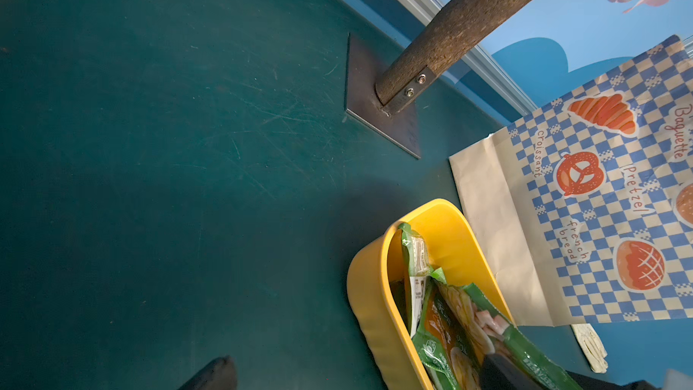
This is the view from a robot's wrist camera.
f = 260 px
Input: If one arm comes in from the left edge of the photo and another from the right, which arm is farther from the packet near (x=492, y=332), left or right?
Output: Left
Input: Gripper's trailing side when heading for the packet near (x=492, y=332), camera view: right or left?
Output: Left
